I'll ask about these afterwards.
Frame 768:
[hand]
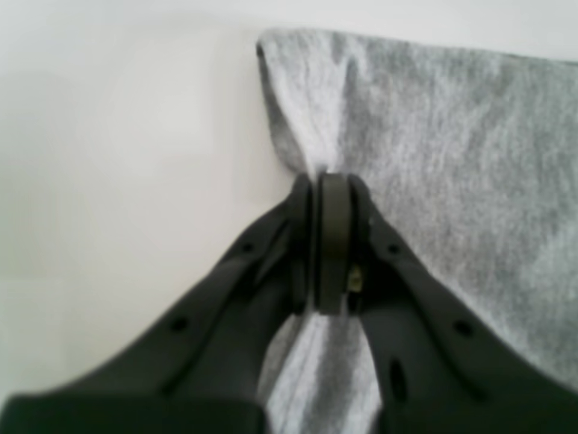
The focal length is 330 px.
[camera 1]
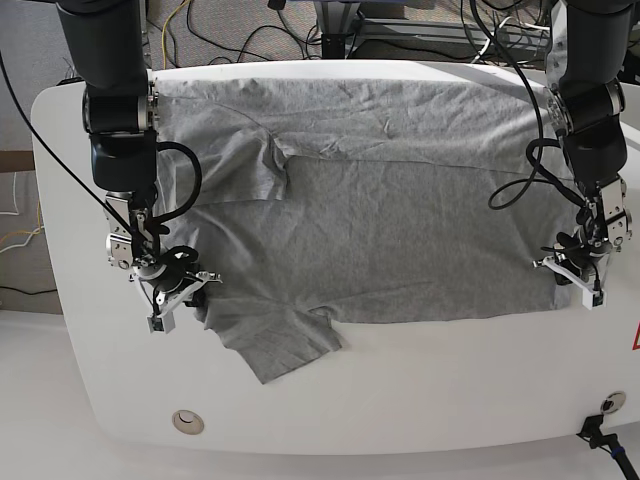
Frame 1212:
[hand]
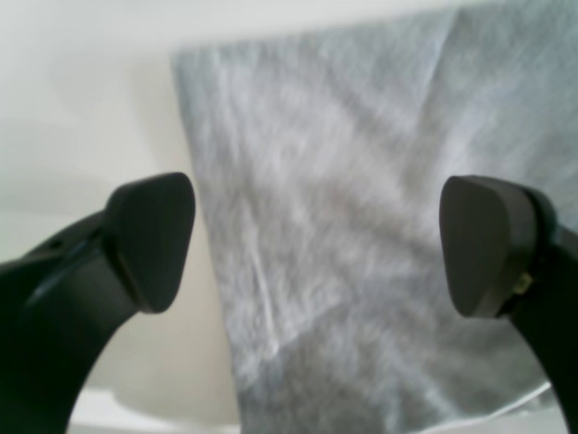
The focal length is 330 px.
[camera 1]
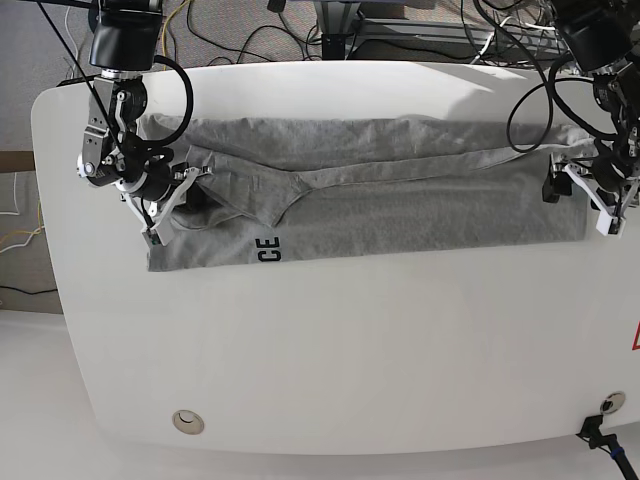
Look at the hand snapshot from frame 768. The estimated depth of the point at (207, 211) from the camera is 12.5cm.
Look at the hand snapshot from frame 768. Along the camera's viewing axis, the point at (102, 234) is 12.9cm out.
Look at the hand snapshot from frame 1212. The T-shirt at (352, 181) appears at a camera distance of 15.3cm.
